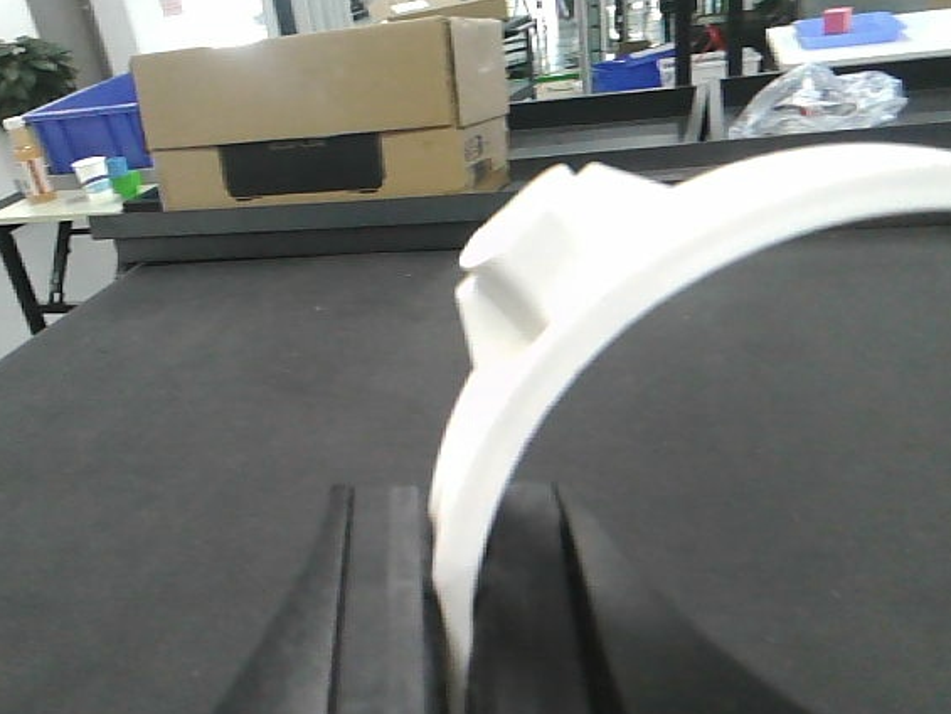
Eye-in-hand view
the cardboard box at (386, 110) span = 1.7 feet
camera range to the white cup = 5.8 feet
distance from the cardboard box at (386, 110) to the white cup at (90, 169) = 3.3 feet
